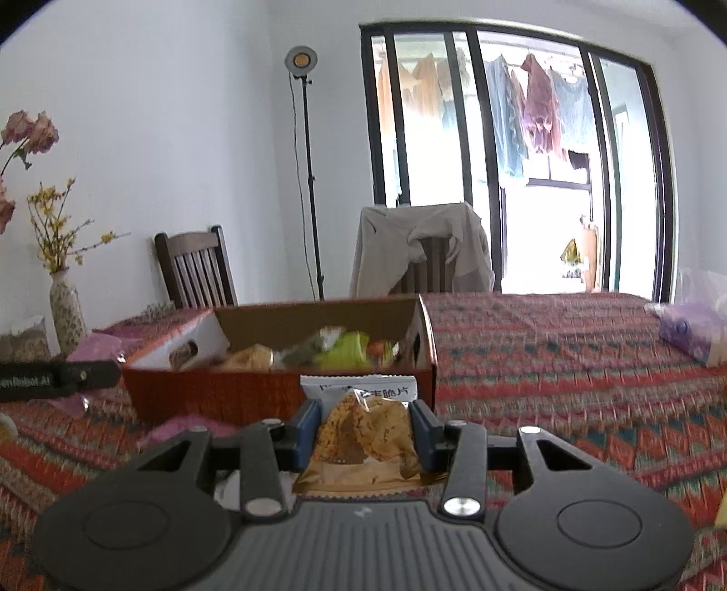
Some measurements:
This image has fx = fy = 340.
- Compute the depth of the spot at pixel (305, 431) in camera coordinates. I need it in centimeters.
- About 10.6 centimeters
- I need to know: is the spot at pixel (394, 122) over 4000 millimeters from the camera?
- No
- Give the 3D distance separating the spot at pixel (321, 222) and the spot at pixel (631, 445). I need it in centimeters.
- About 198.9 centimeters
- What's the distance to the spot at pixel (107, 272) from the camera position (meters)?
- About 0.715 meters
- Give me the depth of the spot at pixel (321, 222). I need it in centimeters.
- About 199.0 centimeters
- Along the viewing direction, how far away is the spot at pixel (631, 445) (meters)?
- About 0.216 meters
